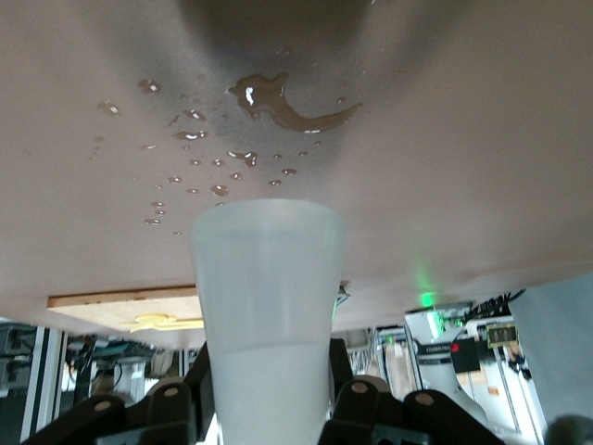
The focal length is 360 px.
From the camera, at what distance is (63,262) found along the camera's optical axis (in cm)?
38.6

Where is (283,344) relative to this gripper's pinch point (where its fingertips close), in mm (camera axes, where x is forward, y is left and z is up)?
(-30, -5, 15)

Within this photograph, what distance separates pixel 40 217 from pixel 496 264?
2.277 feet

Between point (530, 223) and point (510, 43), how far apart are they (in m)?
0.340

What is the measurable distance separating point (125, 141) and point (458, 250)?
471mm

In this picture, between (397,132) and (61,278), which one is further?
(61,278)

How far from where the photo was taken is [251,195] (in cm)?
28.4

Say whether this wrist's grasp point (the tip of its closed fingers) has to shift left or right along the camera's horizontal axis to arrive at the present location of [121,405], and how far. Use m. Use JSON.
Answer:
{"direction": "left", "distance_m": 0.043}

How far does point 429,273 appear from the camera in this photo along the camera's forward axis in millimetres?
665

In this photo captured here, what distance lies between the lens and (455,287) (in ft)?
2.910

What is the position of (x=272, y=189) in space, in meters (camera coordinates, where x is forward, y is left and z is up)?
(0.278, 0.020, 0.027)

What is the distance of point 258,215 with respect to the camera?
0.444ft

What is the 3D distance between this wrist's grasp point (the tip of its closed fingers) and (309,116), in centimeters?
12.5

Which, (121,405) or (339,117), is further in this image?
(339,117)

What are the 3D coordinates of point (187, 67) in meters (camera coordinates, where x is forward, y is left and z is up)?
(0.158, 0.049, 0.069)

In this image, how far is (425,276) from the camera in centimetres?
70.4

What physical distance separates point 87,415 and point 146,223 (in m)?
0.229

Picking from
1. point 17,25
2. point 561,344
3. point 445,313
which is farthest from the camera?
point 561,344

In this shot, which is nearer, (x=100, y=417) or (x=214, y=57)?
(x=100, y=417)

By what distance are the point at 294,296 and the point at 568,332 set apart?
1.976 metres

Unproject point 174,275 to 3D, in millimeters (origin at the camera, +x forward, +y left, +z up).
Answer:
(485, 168, -70)

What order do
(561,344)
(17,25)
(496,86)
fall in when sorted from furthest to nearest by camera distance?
1. (561,344)
2. (496,86)
3. (17,25)

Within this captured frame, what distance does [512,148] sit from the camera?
0.258m

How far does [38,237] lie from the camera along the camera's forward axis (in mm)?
314

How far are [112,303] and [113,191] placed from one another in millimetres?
342

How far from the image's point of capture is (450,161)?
0.265 m

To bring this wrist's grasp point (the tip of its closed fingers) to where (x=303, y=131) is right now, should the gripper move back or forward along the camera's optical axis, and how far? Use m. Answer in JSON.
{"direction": "forward", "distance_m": 0.047}
